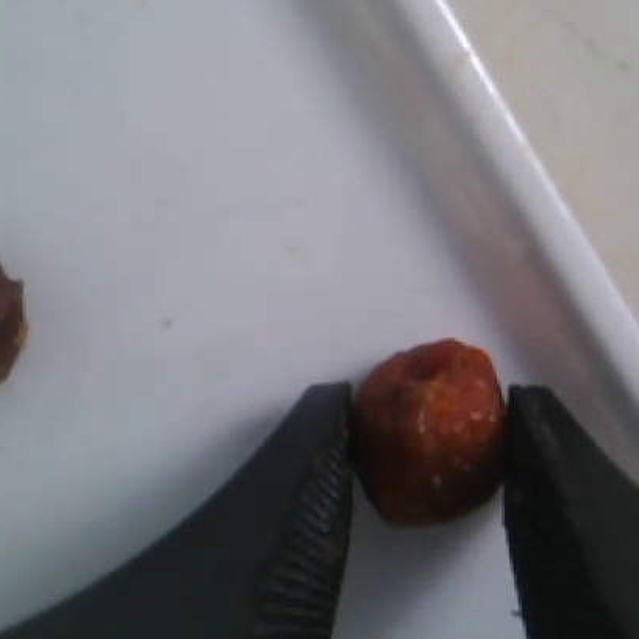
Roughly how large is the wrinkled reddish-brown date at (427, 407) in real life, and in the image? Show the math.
True size: about 2.5 cm
Edge pixels: (421, 345), (440, 522)
Size in pixels = sqrt((440 - 421)^2 + (522 - 345)^2) = 178 px
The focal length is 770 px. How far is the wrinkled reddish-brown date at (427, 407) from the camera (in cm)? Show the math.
Distance = focal length * true size / size in pixels = 770 * 2.5 / 178 = 10.8 cm
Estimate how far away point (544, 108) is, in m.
0.120
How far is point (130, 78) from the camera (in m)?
0.117
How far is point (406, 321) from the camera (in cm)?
12.2
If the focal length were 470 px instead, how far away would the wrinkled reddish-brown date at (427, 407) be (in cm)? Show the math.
Distance = focal length * true size / size in pixels = 470 * 2.5 / 178 = 6.6 cm
